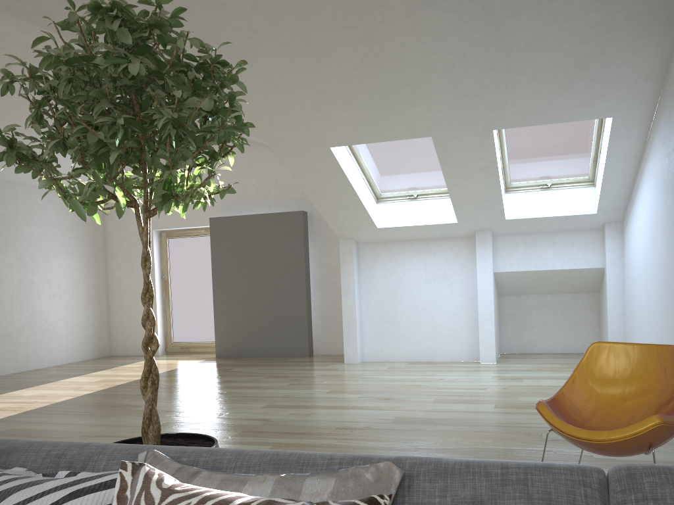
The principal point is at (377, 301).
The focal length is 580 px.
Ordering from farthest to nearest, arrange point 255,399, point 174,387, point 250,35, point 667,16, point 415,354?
point 415,354 → point 174,387 → point 255,399 → point 250,35 → point 667,16

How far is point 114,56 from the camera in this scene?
1531 millimetres

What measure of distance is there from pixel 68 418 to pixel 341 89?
12.3 feet

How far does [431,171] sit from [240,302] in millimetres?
3919

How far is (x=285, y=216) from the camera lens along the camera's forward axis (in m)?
8.96

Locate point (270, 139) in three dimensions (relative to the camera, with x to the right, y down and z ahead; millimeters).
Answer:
(-1073, -1624, 5881)

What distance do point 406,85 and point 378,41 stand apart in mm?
543

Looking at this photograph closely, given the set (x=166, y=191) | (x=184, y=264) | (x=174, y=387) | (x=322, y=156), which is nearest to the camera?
(x=166, y=191)

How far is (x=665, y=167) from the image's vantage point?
484cm

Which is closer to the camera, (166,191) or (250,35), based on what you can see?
(166,191)

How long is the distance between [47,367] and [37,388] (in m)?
2.26

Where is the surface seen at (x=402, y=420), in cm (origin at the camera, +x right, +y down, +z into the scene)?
(20, 94, 457)

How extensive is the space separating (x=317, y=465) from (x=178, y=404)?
464cm

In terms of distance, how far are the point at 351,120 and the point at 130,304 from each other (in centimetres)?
640

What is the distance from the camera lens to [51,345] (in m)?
9.06

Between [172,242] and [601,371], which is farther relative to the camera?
[172,242]

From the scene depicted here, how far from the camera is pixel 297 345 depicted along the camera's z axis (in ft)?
29.5

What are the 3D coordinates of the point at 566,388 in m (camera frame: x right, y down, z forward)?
(0.98, 0.46, 3.04)

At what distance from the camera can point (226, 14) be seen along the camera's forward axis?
438cm

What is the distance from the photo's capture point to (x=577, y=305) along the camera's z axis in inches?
322

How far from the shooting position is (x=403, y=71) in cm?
483

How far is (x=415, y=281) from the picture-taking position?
792cm

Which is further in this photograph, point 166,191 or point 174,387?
point 174,387
